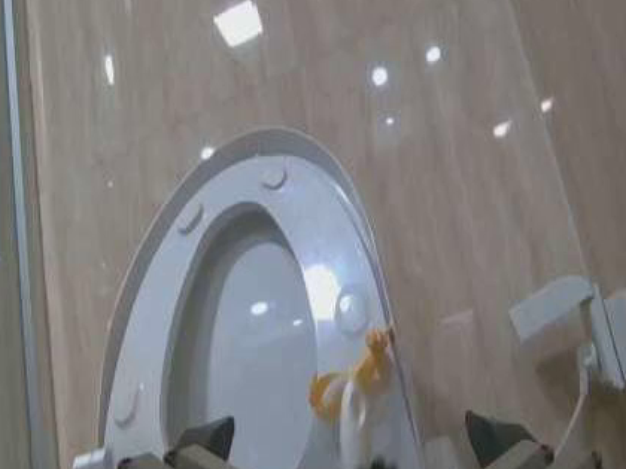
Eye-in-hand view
Along the viewing direction, how far away is pixel (x=456, y=250)? Reply in plain English.
Answer:
Somewhere near 810 millimetres.
how far is it pixel (x=386, y=233) to pixel (x=29, y=319)
Reply in plain English.
Answer:
Estimated: 736 millimetres.
What's the range from the camera to pixel (x=504, y=119)? Reply in plain English.
Answer:
Estimated at 830 millimetres.
Measure pixel (x=29, y=133) to pixel (x=504, y=119), straight line. Reply in plain English.
Answer:
1012 millimetres or so.
What is the distance between pixel (x=616, y=145) and pixel (x=456, y=250), measured point to point? Reply in plain English.
Answer:
~308 millimetres
In terms of distance from the camera, does pixel (x=616, y=145) exceed pixel (x=386, y=233)? Write 1 for yes and 0 for no.
Answer:
0
Pixel (x=543, y=155) is how far from the camera? Reply in plain English.
Answer:
Roughly 796 millimetres from the viewpoint.
